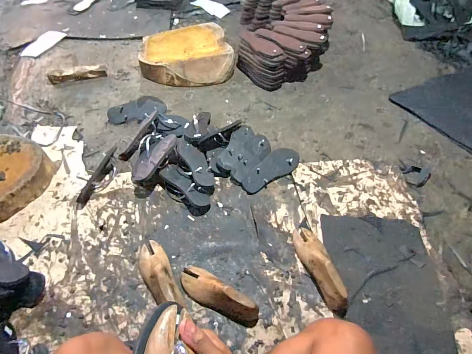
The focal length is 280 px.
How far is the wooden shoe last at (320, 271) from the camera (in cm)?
79.4
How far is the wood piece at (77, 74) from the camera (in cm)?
139.3
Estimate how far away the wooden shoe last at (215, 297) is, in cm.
75.3
